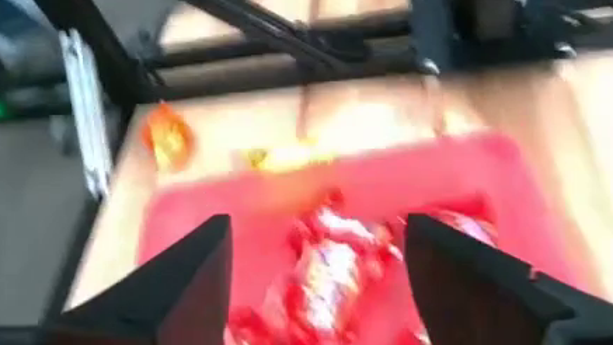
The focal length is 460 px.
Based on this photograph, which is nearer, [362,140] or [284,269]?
[284,269]

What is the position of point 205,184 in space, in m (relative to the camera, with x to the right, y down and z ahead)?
(-0.073, 0.008, 0.325)

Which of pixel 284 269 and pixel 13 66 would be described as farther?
pixel 13 66

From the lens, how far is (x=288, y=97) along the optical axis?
44.8cm

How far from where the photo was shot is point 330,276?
0.985 ft

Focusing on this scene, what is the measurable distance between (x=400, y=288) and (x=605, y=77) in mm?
255

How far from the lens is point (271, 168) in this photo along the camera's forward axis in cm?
32.0

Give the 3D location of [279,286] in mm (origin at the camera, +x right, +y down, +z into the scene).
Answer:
(-19, 78, 314)

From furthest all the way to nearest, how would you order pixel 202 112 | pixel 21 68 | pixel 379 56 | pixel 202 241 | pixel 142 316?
pixel 21 68
pixel 202 112
pixel 379 56
pixel 202 241
pixel 142 316

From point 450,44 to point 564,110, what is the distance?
0.11 metres

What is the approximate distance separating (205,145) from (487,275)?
387 millimetres

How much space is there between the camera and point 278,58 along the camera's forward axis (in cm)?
46.7

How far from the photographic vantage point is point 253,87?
462mm

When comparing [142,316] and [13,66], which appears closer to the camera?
[142,316]

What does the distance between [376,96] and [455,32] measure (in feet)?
0.29

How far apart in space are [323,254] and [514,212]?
12.6 centimetres

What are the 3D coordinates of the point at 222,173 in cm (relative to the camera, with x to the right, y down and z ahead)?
(-7.7, 0.0, 41.3)

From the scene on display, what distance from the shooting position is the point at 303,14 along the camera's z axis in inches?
20.48

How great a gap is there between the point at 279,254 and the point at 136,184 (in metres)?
0.18

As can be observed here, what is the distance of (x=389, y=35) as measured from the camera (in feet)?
1.46

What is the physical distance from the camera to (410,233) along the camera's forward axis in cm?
10.3

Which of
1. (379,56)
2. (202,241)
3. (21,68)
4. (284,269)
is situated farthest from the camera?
(21,68)

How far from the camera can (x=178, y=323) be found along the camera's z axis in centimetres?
6.6
